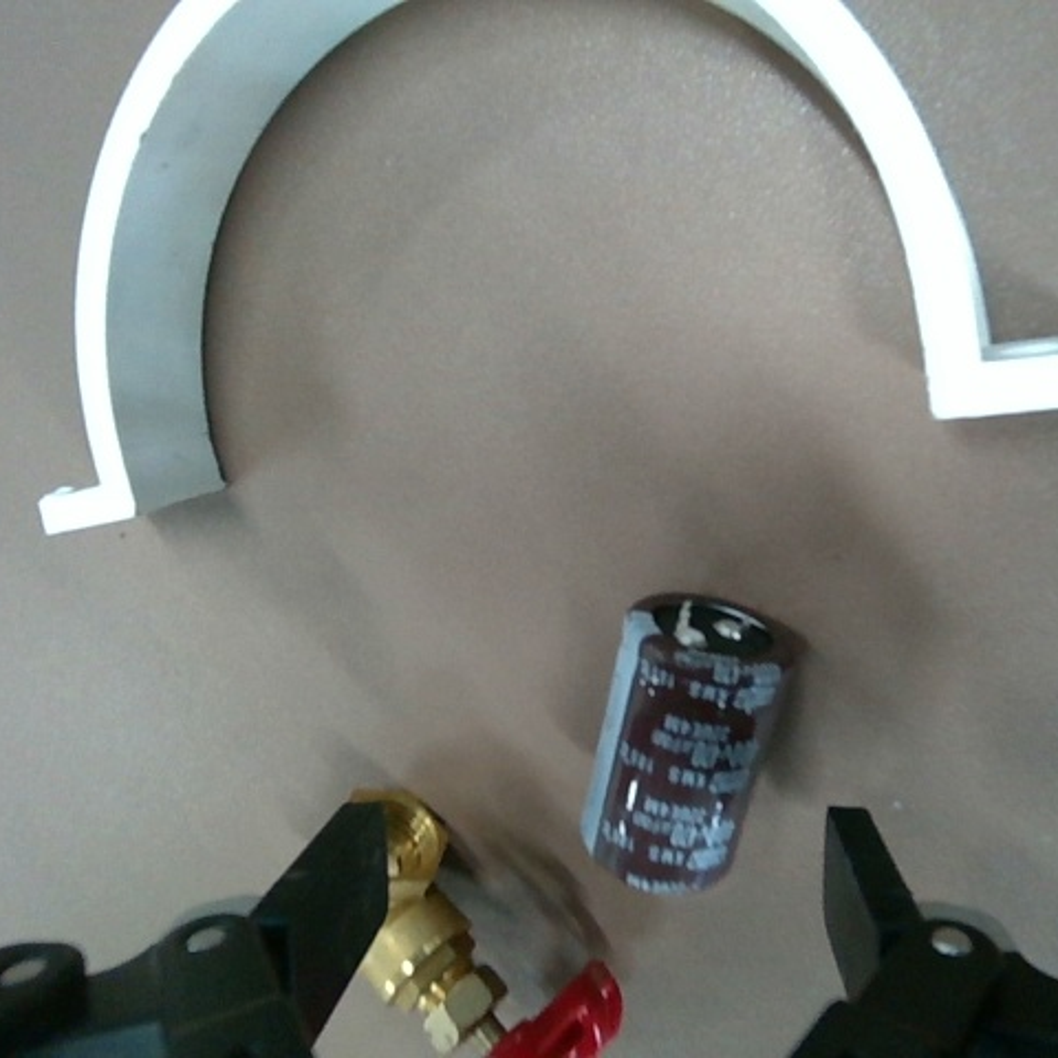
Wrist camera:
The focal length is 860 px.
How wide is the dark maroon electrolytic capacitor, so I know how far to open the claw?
approximately 2.8 centimetres

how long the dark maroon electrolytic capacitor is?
approximately 5.3 centimetres

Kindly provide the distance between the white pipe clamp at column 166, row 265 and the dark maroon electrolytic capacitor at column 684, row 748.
approximately 13.2 centimetres

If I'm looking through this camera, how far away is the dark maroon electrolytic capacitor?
approximately 14.2 centimetres

